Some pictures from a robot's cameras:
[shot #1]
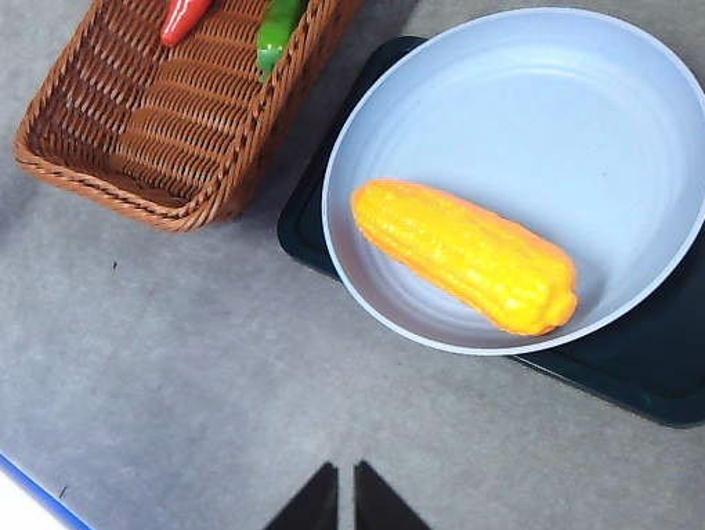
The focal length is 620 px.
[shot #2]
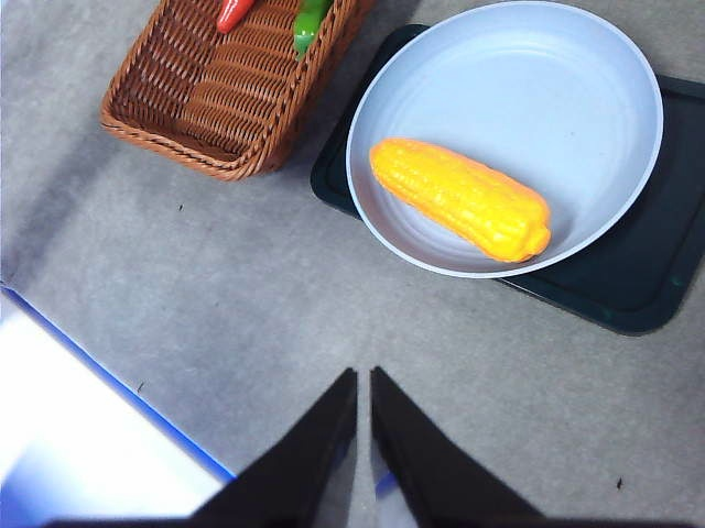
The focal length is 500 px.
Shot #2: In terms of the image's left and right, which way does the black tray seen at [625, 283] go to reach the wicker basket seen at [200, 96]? left
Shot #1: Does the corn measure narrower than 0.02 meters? no
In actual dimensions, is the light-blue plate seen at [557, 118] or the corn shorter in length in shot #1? the corn
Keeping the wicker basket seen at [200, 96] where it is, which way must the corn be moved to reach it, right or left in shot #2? left
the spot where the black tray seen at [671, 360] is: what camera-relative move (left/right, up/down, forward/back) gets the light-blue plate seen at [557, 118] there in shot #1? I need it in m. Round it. right 0.03 meters; down 0.13 meters; back 0.06 meters
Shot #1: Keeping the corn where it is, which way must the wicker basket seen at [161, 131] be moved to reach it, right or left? right
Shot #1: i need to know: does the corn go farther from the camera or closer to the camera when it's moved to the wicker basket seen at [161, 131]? farther
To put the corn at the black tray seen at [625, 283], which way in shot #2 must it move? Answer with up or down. down
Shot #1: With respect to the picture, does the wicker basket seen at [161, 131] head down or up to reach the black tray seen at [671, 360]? down
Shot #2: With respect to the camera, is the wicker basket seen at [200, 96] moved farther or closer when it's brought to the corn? closer
